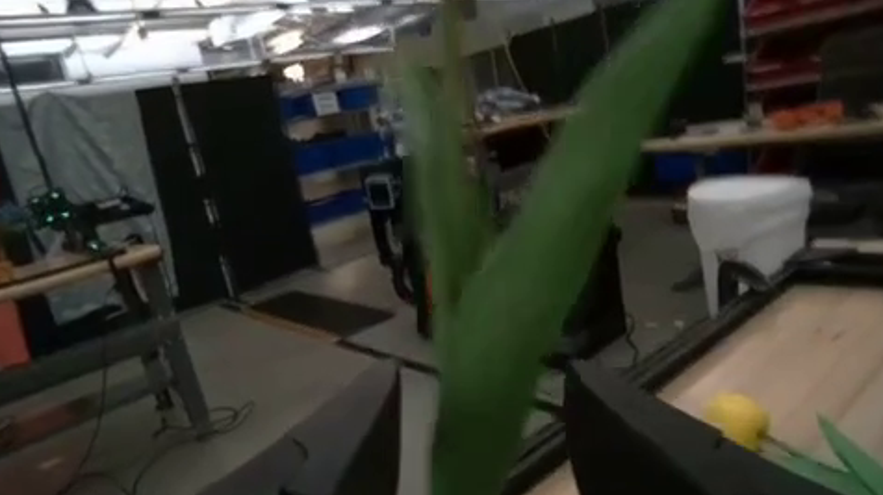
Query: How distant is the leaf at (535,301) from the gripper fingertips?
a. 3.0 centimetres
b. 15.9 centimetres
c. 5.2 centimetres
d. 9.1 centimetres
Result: a
